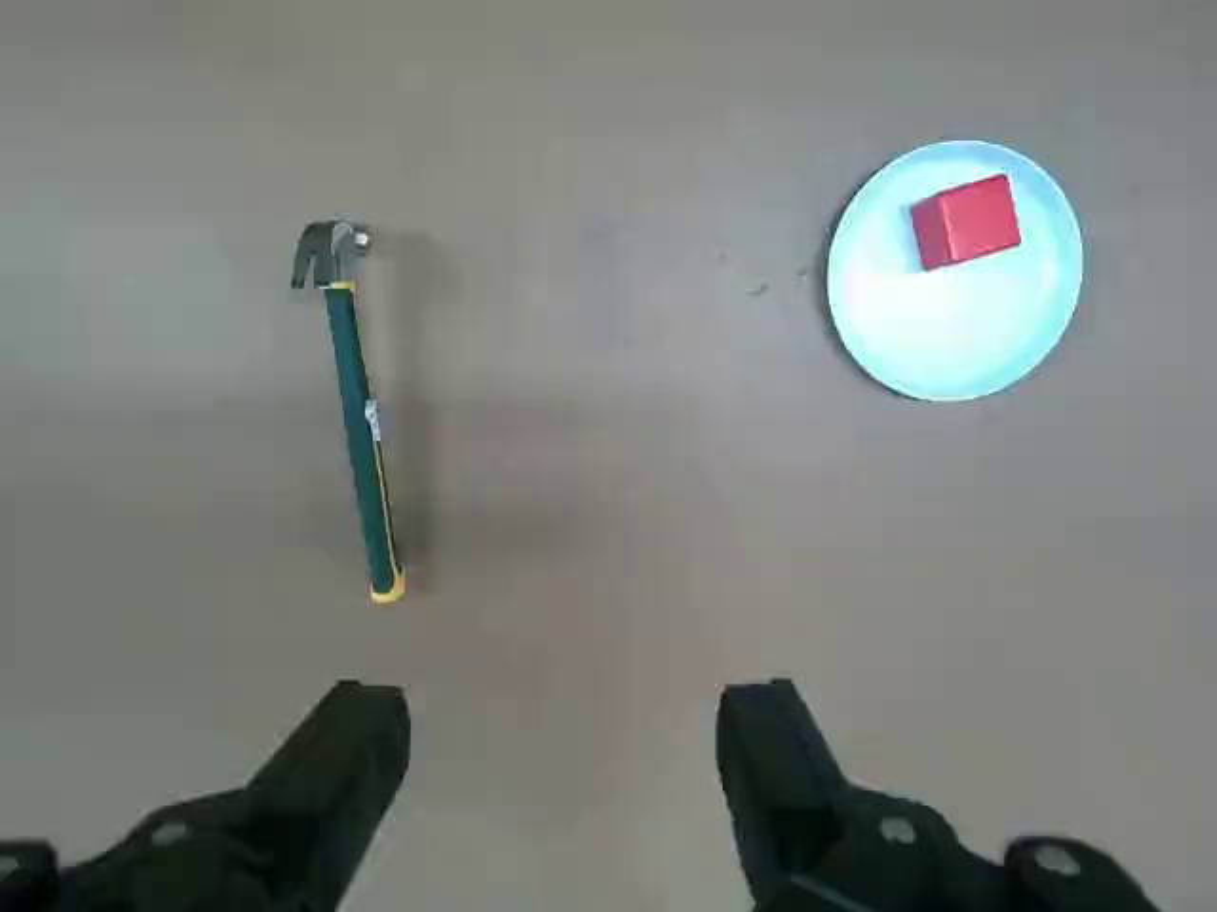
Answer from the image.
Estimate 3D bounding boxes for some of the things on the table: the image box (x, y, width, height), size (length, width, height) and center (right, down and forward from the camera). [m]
1. green hammer: [291, 220, 114, 384], [0.281, 0.041, 0.063], [-0.180, -0.026, 0.538] m

